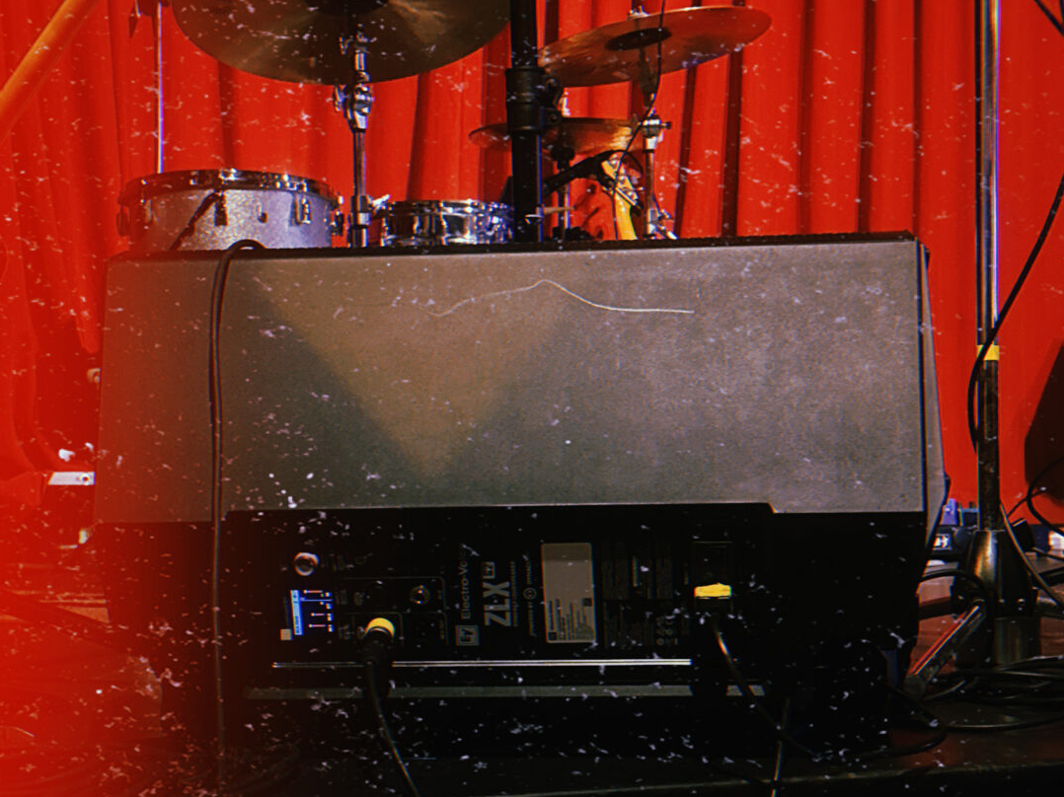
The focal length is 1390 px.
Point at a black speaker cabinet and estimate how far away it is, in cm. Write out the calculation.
Location: (520, 465)
Edges: (104, 471), (937, 449)
Apparent span = √((937 - 104)² + (471 - 449)²) = 833 px
Real span ≈ 68.0 cm
Distance = focal length · real span / apparent span = 1390 · 68.0 / 833 = 113.5 cm
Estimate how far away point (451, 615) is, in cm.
113.9
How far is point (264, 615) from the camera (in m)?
1.151
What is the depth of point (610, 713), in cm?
112.9
